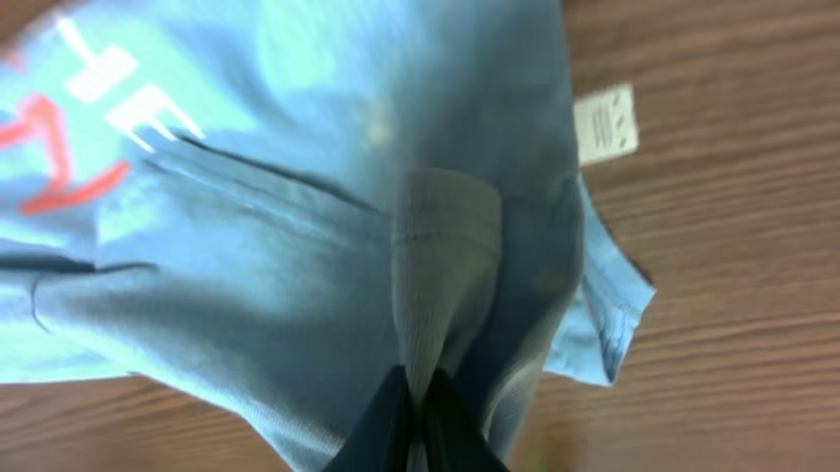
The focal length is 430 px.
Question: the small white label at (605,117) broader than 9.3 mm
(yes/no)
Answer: Yes

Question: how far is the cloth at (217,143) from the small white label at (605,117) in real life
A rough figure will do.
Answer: 154 mm

